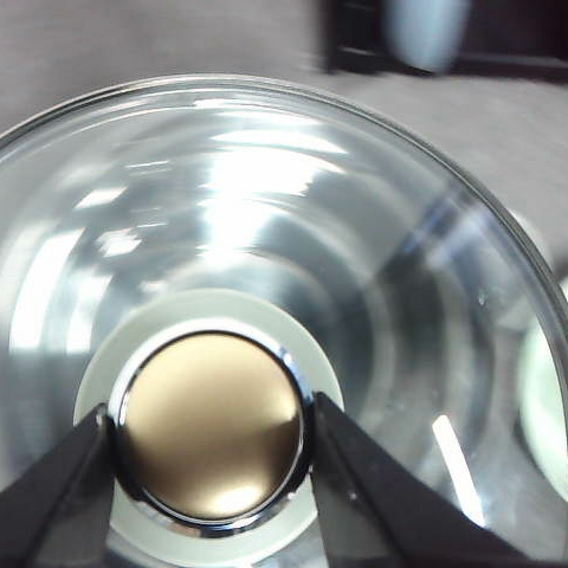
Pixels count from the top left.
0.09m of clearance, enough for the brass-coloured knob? yes
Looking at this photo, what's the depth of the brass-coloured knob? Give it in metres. around 0.115m
